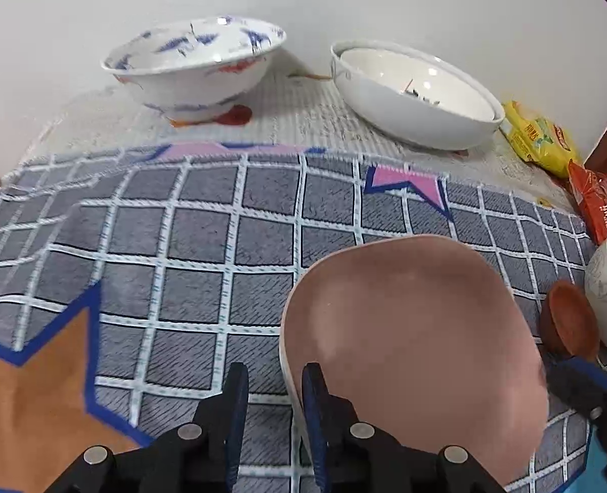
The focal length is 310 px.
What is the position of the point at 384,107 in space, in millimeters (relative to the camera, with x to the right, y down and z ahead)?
(72, -123, 249)

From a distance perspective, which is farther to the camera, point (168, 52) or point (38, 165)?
point (168, 52)

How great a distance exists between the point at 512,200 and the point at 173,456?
332mm

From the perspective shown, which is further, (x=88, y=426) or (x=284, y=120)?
(x=284, y=120)

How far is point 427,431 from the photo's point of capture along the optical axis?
0.13 meters

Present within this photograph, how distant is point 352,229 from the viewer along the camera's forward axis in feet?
0.72

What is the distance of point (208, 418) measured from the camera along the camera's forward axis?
0.08m

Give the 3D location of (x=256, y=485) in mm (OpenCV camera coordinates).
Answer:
(-20, 113, 115)

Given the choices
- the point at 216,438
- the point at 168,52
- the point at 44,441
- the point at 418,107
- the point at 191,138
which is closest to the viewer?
the point at 216,438

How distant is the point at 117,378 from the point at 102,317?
4.0 cm

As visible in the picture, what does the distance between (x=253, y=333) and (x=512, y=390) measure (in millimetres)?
155

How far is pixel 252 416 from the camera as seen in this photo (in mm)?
137

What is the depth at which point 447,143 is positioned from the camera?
0.26 metres

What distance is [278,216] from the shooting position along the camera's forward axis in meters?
0.21

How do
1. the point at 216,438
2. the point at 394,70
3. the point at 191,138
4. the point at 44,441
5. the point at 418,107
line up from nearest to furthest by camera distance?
the point at 216,438 → the point at 44,441 → the point at 418,107 → the point at 191,138 → the point at 394,70

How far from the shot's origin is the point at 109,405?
0.411 ft

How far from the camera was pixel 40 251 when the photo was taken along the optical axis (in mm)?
157

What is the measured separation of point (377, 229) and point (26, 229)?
0.924 feet

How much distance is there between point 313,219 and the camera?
217mm

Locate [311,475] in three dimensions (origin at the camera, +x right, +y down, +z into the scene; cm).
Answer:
(0.6, 11.0, 12.1)

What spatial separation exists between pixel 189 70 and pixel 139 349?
0.20 metres

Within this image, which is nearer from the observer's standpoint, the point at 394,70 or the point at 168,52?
the point at 168,52

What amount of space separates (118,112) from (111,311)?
0.854 ft
